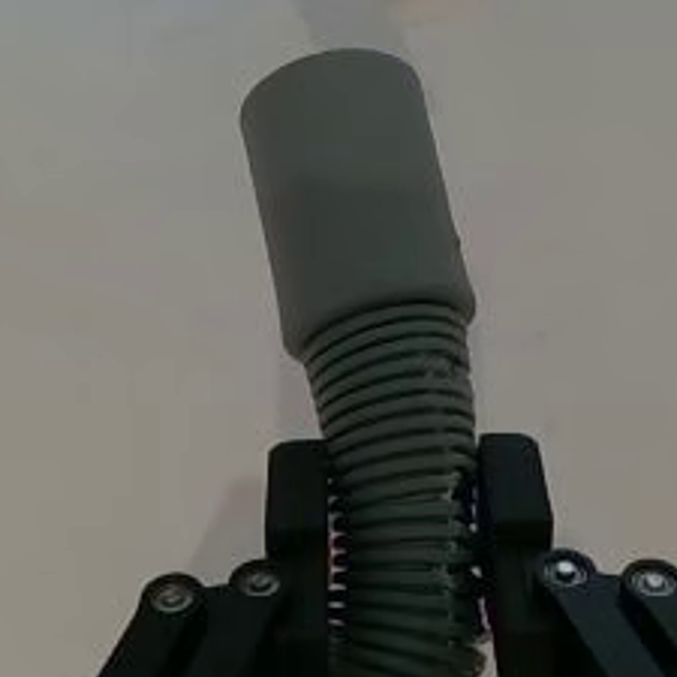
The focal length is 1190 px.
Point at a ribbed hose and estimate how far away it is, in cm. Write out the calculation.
Pixel: (389, 368)
Edge pixels: (336, 518), (468, 512)
Apparent span = sqrt((468 - 336)^2 + (518 - 512)^2) = 132 px
Physical span ≈ 1.8 cm
Distance from the camera = focal length * physical span / apparent span = 1190 * 1.8 / 132 = 16.2 cm
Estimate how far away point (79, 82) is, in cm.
29.1
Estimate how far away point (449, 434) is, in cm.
16.9
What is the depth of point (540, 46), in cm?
33.4
